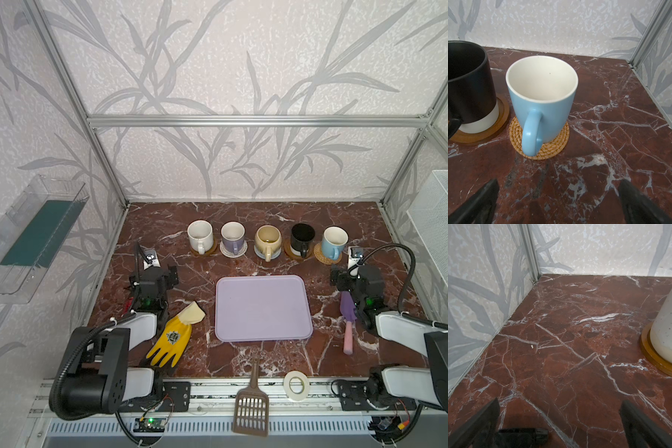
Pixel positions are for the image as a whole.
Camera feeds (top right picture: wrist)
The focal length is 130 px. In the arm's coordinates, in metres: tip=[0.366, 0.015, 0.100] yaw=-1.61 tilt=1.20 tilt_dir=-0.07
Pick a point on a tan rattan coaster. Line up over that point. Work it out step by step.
Tan rattan coaster: at (556, 143)
Spot straight below the gripper: (548, 205)
Error right in the picture ~ 0.010 m
Error up in the picture ~ 0.080 m
Picture right, in the arm's axes = (cos(yaw), sin(yaw)) = (cos(-1.61), sin(-1.61)) = (-0.039, -0.999)
Picture up, in the arm's axes = (-sin(yaw), cos(yaw)) = (0.999, -0.039)
Move = error right * picture right + error up * picture up = 0.010 * (-0.039, -0.999) + 0.080 * (0.999, -0.039) = (0.080, -0.013) m
New position = tip + move = (0.366, 0.015) + (0.080, -0.013) = (0.446, 0.002) m
Distance to move = sqrt(0.080**2 + (-0.013)**2) = 0.081 m
Lined up to begin with (within 0.02 m)? 0.081 >= 0.02, so no
